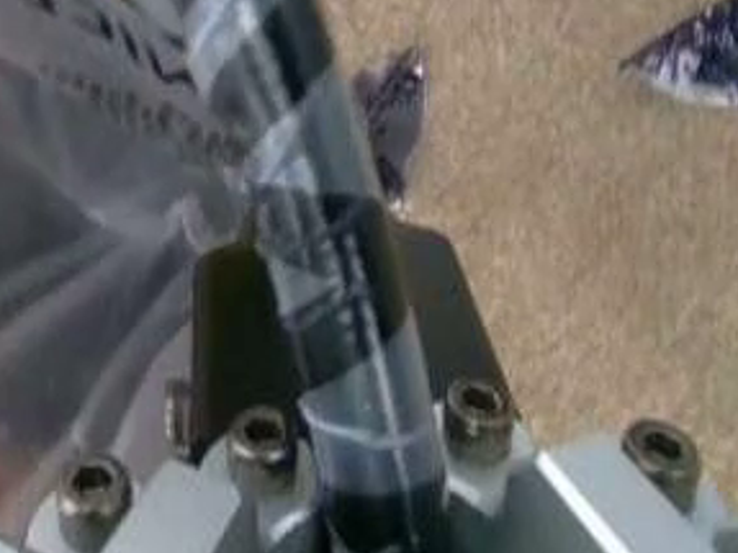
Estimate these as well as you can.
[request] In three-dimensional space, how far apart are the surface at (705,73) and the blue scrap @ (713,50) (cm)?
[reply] 0.8 cm
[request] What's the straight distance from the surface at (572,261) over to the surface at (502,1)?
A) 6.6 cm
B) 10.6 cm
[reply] B) 10.6 cm
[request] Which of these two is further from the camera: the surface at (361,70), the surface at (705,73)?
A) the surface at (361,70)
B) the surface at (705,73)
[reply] A) the surface at (361,70)
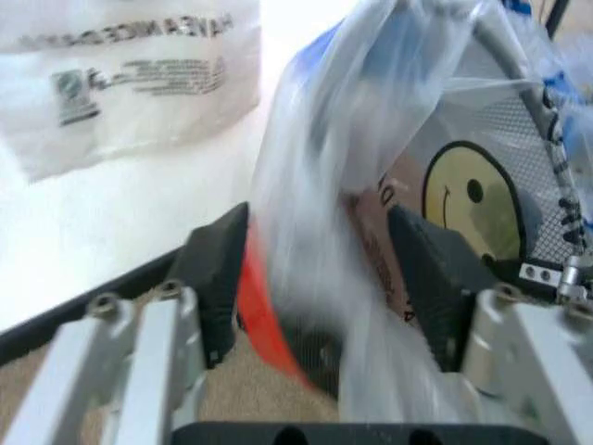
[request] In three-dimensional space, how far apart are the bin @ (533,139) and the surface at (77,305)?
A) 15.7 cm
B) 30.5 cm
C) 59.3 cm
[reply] C) 59.3 cm
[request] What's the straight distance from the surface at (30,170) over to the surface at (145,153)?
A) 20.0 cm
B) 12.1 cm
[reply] B) 12.1 cm
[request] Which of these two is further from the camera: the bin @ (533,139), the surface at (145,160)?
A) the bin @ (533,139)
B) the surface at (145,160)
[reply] B) the surface at (145,160)
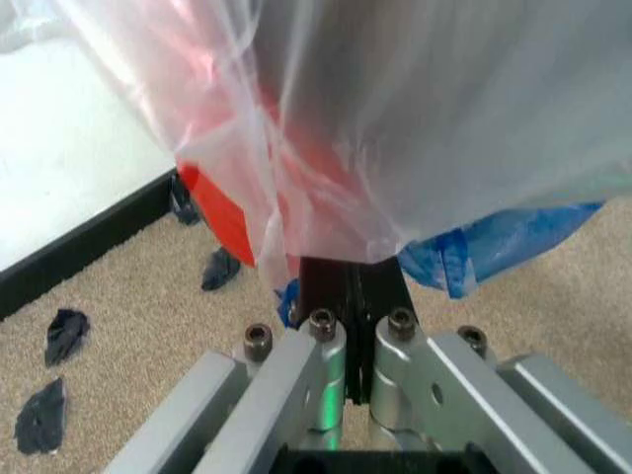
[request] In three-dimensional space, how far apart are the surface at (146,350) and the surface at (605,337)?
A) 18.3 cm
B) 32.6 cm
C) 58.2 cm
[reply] C) 58.2 cm
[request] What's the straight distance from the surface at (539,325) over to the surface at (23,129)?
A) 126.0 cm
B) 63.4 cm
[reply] B) 63.4 cm
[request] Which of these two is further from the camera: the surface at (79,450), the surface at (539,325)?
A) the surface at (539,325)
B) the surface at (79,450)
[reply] A) the surface at (539,325)
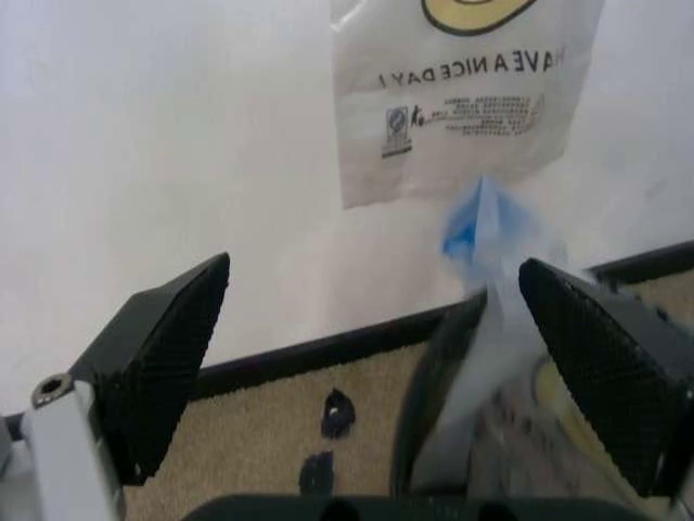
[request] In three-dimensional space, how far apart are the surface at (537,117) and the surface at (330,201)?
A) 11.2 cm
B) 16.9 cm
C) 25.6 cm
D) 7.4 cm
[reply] C) 25.6 cm
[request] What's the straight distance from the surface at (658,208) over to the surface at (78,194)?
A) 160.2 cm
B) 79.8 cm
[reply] B) 79.8 cm
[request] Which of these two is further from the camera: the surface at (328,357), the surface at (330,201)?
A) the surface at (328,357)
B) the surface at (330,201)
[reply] A) the surface at (328,357)
